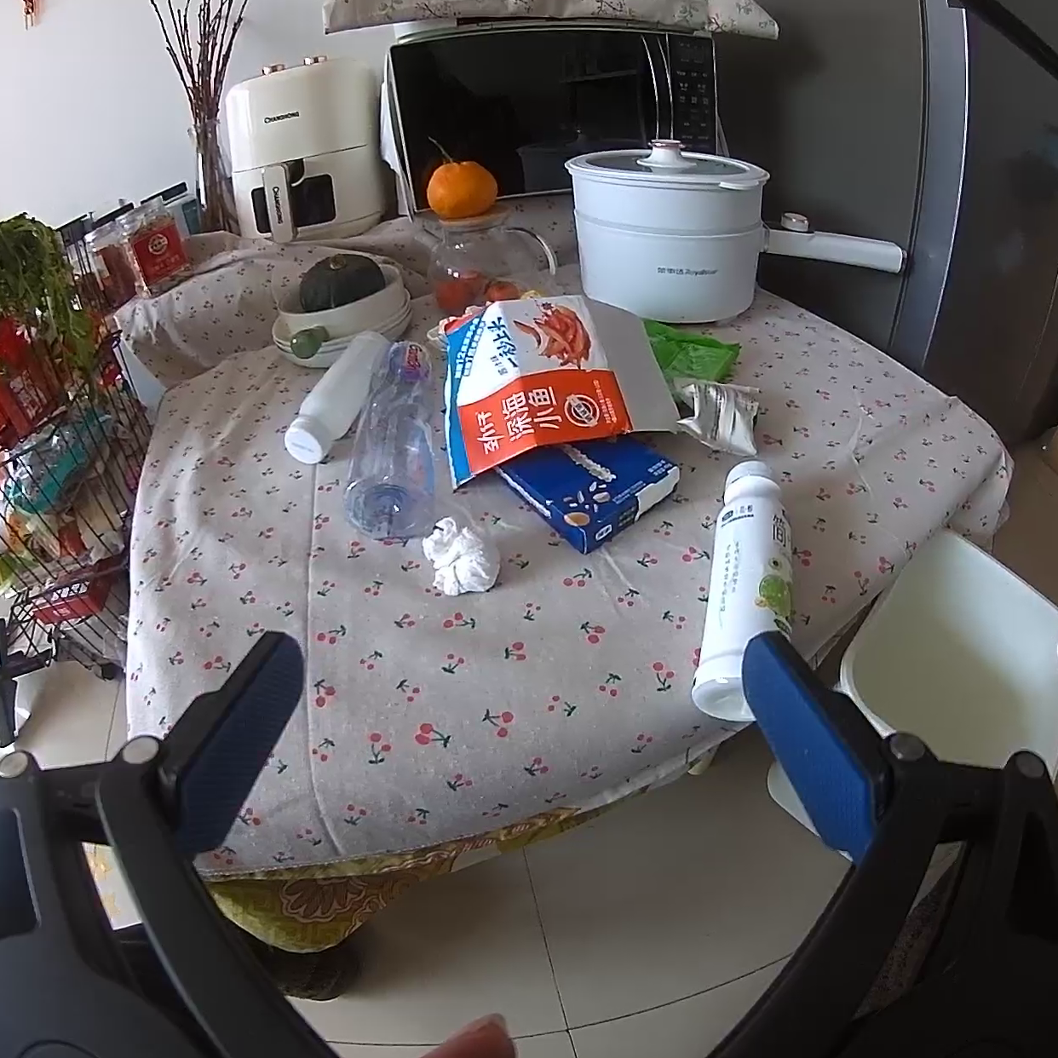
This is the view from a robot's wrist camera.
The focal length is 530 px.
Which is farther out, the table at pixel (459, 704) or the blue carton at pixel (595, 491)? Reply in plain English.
Comparing how far the table at pixel (459, 704) and the blue carton at pixel (595, 491) are from the camera, the farther is the blue carton.
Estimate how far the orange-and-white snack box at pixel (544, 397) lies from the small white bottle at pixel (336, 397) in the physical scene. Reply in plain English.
The distance separating the small white bottle at pixel (336, 397) and the orange-and-white snack box at pixel (544, 397) is roughly 19.2 centimeters.
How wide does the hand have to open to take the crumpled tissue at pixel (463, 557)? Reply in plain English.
The span of the crumpled tissue at pixel (463, 557) from edge to edge is 4.9 centimeters.
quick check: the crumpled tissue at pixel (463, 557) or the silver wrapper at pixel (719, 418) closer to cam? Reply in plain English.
In the comparison between the crumpled tissue at pixel (463, 557) and the silver wrapper at pixel (719, 418), the closer to the camera is the crumpled tissue.
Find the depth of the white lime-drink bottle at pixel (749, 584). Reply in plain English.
The image puts the white lime-drink bottle at pixel (749, 584) at a depth of 24.6 centimeters.
